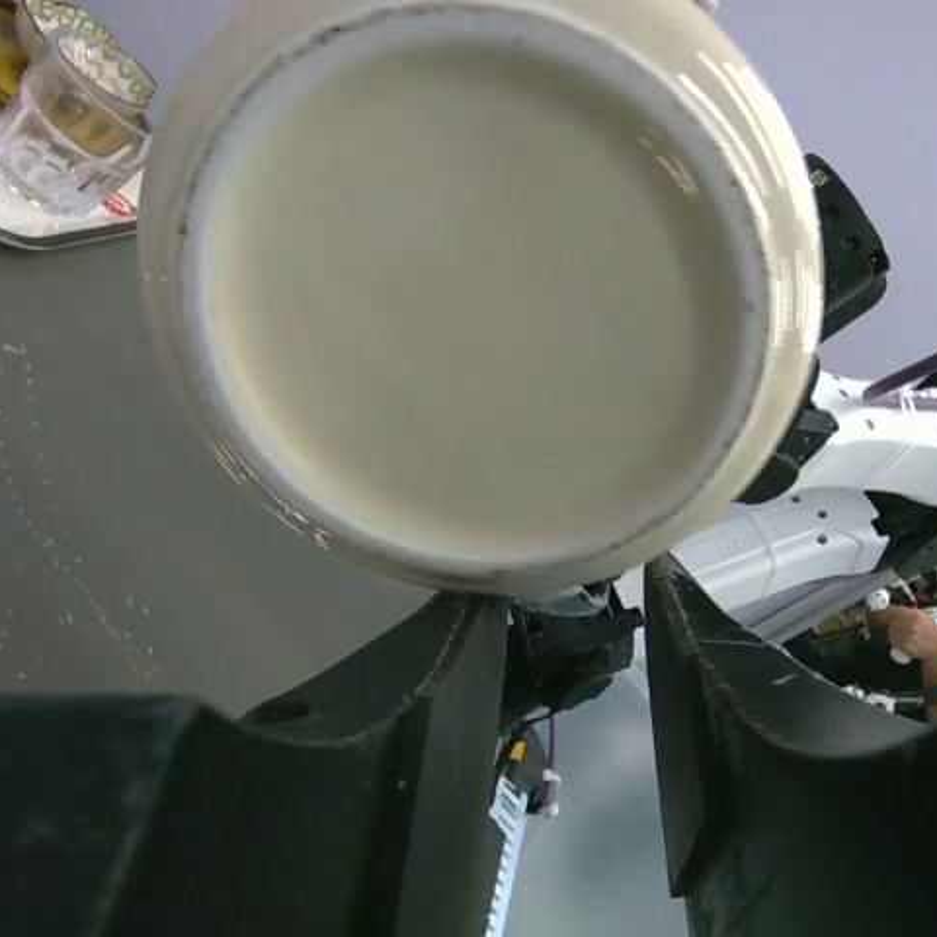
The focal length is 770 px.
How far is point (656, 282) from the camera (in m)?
0.086
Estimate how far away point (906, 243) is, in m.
0.727
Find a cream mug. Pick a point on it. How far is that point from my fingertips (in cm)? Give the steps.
Where the fingertips would meet: at (573, 568), depth ≈ 14.9 cm
Cream mug: at (483, 254), depth ≈ 8.6 cm
Ahead = object depth - fingertip depth = 8.6 - 14.9 = -6.3 cm
Right of the fingertips ≈ -1.1 cm
Down from the fingertips ≈ -4.3 cm
Straight-line distance = sqrt(ahead^2 + right^2 + down^2) = sqrt((-6.3)^2 + (-1.1)^2 + (-4.3)^2) = 7.7 cm
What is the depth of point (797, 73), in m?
0.677
